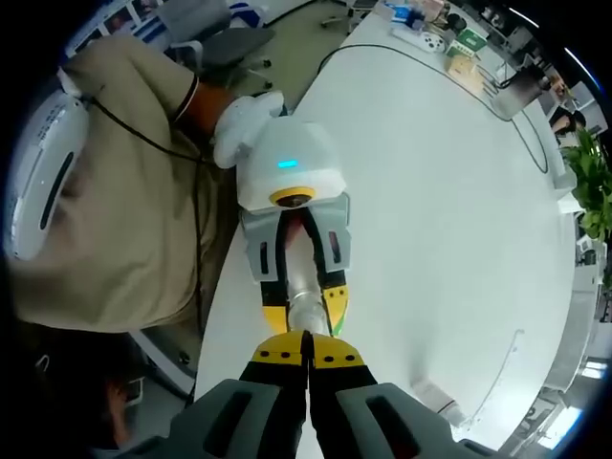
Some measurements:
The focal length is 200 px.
Straight-line distance, the surface at column 344, row 202 to the surface at column 461, row 357: 32.1 cm.
The scene depth at the surface at column 306, row 165 is 10.1 cm.
Between the surface at column 309, row 71 and the surface at column 292, row 327, the one closer to the camera is the surface at column 292, row 327.
